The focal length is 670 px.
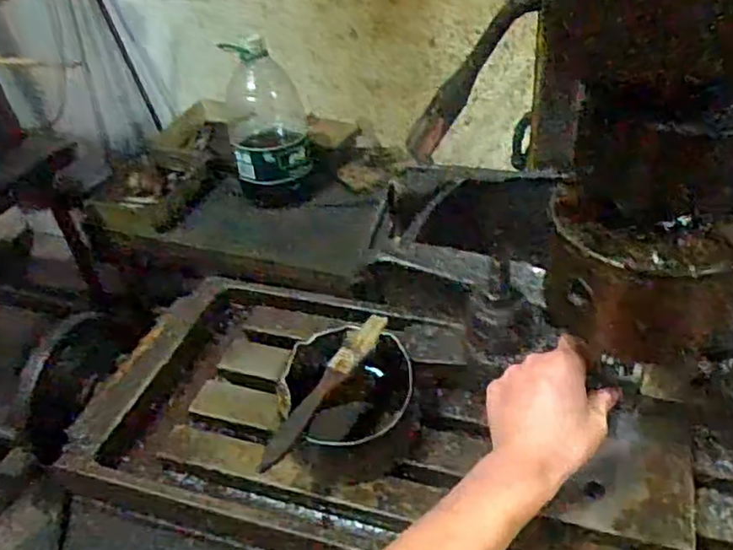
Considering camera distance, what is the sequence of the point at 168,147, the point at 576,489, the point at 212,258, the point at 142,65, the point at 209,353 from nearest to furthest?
1. the point at 576,489
2. the point at 209,353
3. the point at 212,258
4. the point at 168,147
5. the point at 142,65

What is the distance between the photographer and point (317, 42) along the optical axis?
1788 millimetres

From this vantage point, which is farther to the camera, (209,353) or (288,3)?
(288,3)

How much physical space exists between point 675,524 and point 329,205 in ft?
3.941

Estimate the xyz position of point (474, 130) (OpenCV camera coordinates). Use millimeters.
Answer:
(282, -378, 1732)

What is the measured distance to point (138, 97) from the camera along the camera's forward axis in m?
1.820

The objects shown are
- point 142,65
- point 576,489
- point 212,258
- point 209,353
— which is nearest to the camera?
point 576,489

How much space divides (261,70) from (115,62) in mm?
551

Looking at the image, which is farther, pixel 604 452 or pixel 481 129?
pixel 481 129

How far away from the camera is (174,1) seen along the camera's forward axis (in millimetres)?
1743

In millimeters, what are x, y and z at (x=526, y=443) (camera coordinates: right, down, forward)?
(100, 105, 414)

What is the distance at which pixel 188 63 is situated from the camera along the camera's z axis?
1834mm

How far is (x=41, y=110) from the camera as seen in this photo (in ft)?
5.571

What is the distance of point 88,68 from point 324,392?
4.982 ft

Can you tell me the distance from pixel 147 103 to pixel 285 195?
595 mm

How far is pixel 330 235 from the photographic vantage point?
148.8 cm

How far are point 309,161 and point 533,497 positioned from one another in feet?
4.064

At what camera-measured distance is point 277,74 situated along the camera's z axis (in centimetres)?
144.4

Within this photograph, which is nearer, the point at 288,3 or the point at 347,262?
the point at 347,262

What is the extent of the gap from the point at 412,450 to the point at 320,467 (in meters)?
0.069

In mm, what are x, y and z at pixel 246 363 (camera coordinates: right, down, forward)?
(-110, 82, 624)

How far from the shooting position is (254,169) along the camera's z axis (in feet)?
4.846

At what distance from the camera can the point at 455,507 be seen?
0.369 metres
